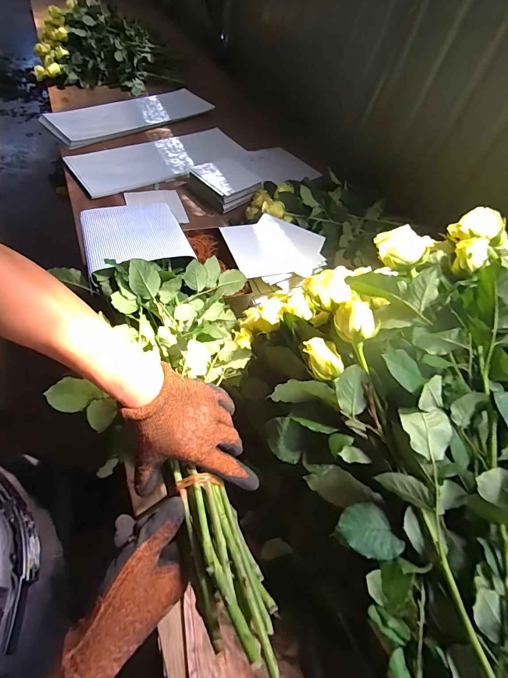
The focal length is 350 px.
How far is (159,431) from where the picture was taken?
36.2 cm

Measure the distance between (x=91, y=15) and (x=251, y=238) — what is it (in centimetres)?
143.8

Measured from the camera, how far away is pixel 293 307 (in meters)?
0.584

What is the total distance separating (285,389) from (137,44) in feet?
5.673

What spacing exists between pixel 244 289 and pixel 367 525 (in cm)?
42.1

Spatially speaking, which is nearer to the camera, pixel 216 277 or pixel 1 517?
pixel 1 517

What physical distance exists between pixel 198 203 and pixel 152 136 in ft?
1.527

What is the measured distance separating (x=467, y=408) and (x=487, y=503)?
8.2 cm

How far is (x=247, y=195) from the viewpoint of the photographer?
0.954 m

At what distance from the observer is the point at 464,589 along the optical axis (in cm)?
39.6

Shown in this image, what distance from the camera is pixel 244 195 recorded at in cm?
95.4

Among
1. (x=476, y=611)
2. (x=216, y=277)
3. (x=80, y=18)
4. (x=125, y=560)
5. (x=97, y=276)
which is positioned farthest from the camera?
(x=80, y=18)

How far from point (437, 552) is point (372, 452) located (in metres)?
0.089

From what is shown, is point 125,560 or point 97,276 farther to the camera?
point 97,276

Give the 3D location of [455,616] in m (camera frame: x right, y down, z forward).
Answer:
(0.166, 0.225, 0.405)

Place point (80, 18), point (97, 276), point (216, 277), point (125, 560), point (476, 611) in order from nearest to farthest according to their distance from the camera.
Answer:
point (125, 560) → point (476, 611) → point (97, 276) → point (216, 277) → point (80, 18)

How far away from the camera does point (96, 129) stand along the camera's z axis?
1.057m

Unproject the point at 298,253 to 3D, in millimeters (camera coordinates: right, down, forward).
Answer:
(93, -213, 799)

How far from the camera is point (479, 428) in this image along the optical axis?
434mm

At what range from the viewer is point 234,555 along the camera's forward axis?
0.368 meters

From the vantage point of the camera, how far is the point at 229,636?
1.733 feet

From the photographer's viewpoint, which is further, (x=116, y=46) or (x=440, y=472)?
(x=116, y=46)

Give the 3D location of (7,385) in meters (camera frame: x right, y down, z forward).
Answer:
(-1.022, 0.165, 1.391)
